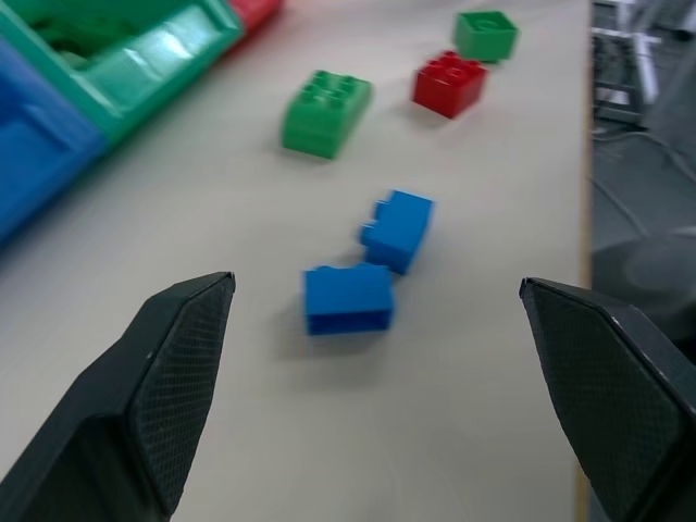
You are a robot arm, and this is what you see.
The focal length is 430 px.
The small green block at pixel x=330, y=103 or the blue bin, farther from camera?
The small green block
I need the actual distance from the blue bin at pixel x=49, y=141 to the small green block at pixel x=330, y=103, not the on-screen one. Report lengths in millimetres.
129 mm
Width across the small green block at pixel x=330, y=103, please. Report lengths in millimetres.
34 mm
